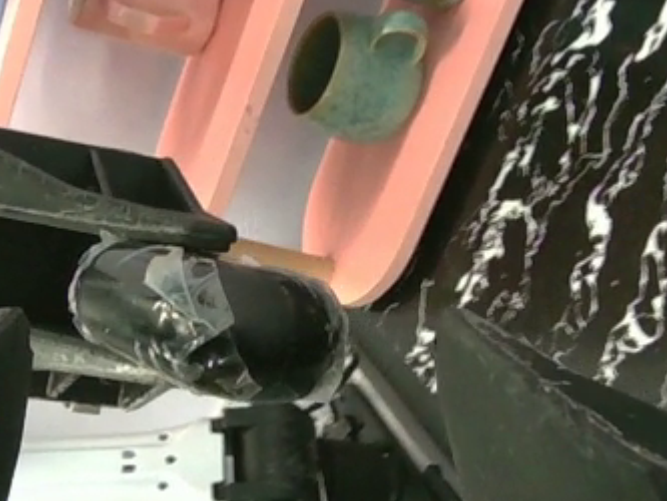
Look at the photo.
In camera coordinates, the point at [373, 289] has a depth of sixty-seven centimetres.
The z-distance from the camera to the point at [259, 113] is fifty-five centimetres.
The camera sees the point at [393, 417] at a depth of sixty-five centimetres.
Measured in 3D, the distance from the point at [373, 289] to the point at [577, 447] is fifty-nine centimetres.
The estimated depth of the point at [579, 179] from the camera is fifty-four centimetres.
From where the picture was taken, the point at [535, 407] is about ten centimetres away.
